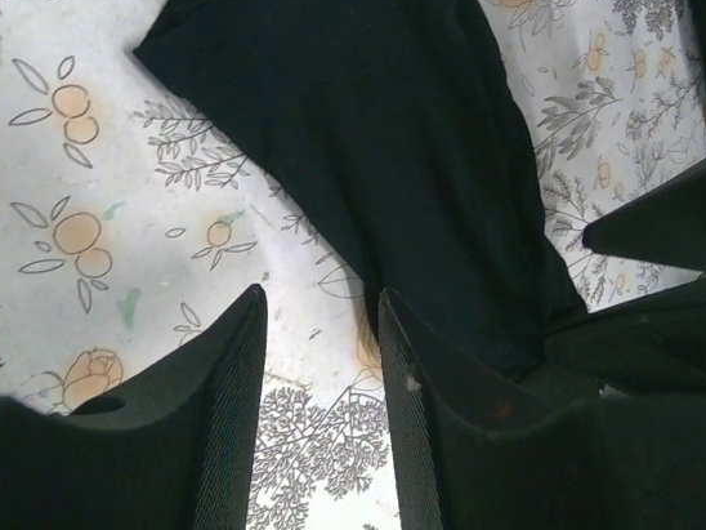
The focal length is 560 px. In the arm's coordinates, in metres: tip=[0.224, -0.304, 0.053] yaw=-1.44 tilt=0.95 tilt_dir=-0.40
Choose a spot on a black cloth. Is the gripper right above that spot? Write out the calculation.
Black cloth: pixel (320, 39)
Where the gripper would land: (245, 270)
Offset right in the image ≈ 0.027 m
Offset up in the image ≈ 0.079 m
Image right, in the arm's axes = (cos(yaw), sin(yaw)) = (cos(-1.44), sin(-1.44)) = (0.130, -0.991)
Image up, in the arm's axes = (-sin(yaw), cos(yaw)) = (0.991, 0.130)
Move = offset right × image right + offset up × image up = 0.027 × (0.130, -0.991) + 0.079 × (0.991, 0.130) = (0.082, -0.016) m
New position = tip + move = (0.224, -0.304) + (0.082, -0.016) = (0.306, -0.320) m
Length of the move = √(0.082² + (-0.016)²) = 0.084 m
Lined up (within 0.02 m)? 0.084 ≥ 0.02, so no
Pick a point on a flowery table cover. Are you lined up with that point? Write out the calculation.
Flowery table cover: pixel (35, 223)
Where the gripper would land: (245, 270)
Offset right in the image ≈ -0.063 m
Offset up in the image ≈ 0.019 m
Image right, in the arm's axes = (cos(yaw), sin(yaw)) = (cos(-1.44), sin(-1.44)) = (0.130, -0.991)
Image up, in the arm's axes = (-sin(yaw), cos(yaw)) = (0.991, 0.130)
Move = offset right × image right + offset up × image up = -0.063 × (0.130, -0.991) + 0.019 × (0.991, 0.130) = (0.011, 0.065) m
New position = tip + move = (0.224, -0.304) + (0.011, 0.065) = (0.235, -0.239) m
Length of the move = √(0.011² + 0.065²) = 0.066 m
Lined up (within 0.02 m)? 0.066 ≥ 0.02, so no
